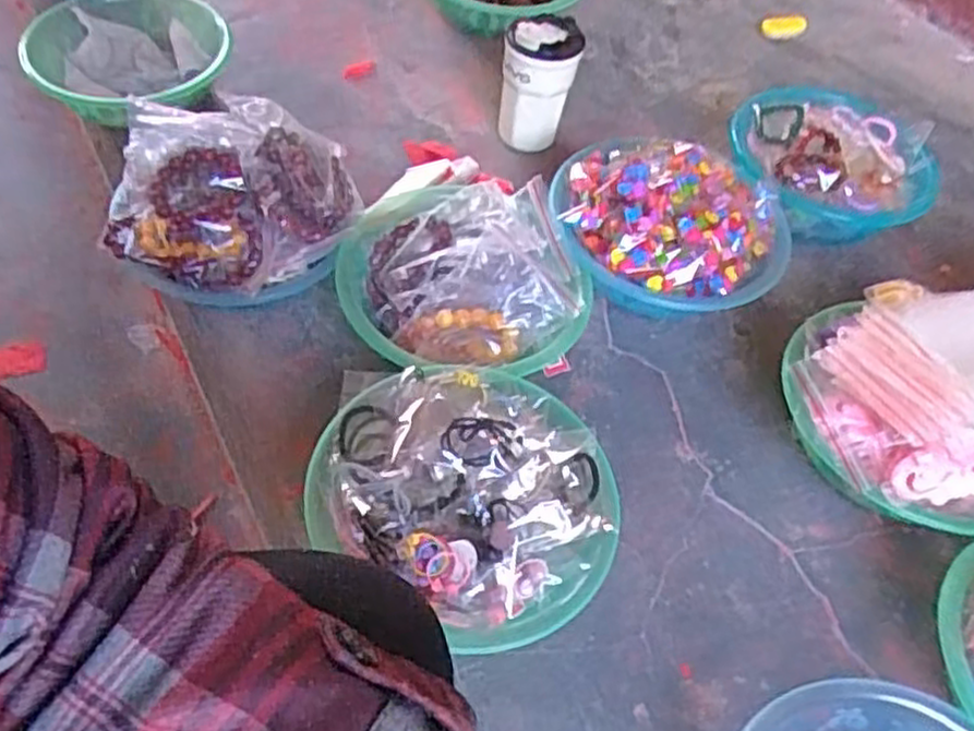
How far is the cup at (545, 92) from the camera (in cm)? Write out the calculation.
Edge pixels: (545, 15), (534, 154)
Real size ≈ 16.2 cm
Size in the image = √((545 − 534)² + (154 − 15)²) = 139 px
Focal length ≈ 800 px
Depth = focal length × real size ÷ size in the image = 800 × 16.2 ÷ 139 = 93.2 cm
